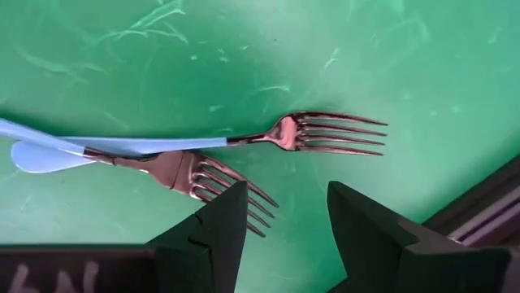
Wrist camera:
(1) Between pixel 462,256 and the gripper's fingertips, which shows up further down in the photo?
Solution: Pixel 462,256
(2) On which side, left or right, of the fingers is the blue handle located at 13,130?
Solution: Left
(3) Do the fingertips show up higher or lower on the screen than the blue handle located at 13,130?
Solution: Lower
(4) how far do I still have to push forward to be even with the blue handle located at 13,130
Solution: 2 cm
